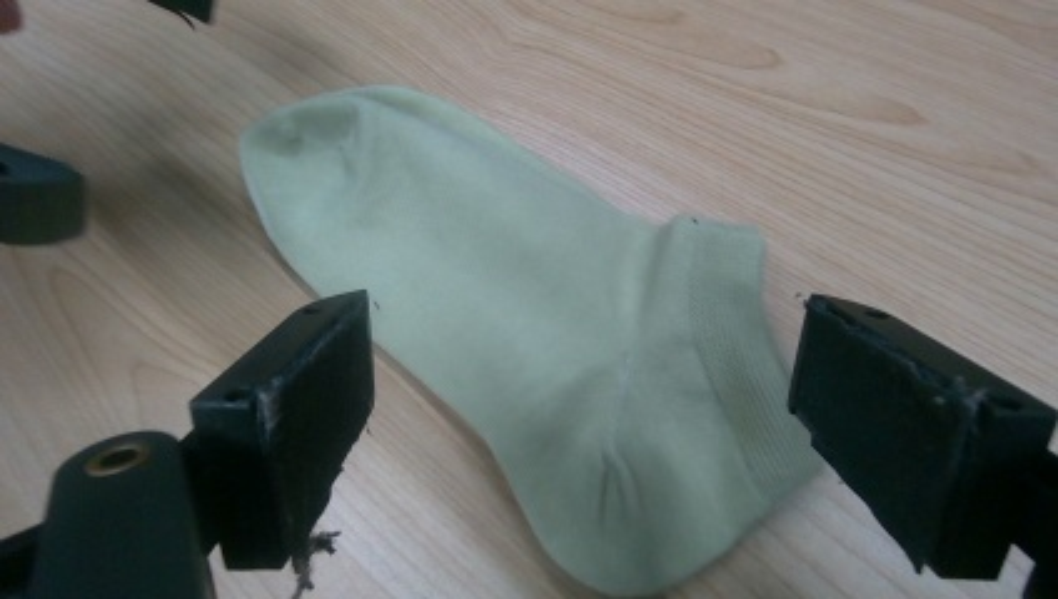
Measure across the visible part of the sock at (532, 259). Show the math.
True span ≈ 17.9 cm
Endpoints: (379, 88), (762, 515)
Span in pixels = √((762 - 379)² + (515 - 88)²) = 574 px
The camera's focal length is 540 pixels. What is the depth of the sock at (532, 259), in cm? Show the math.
Distance from the camera = focal length · true span / span in pixels = 540 · 17.9 / 574 = 16.8 cm
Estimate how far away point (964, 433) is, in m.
0.061
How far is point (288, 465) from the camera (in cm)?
6.7
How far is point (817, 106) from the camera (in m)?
0.186
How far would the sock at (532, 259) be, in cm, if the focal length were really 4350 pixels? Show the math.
Distance from the camera = focal length · true span / span in pixels = 4350 · 17.9 / 574 = 135.7 cm
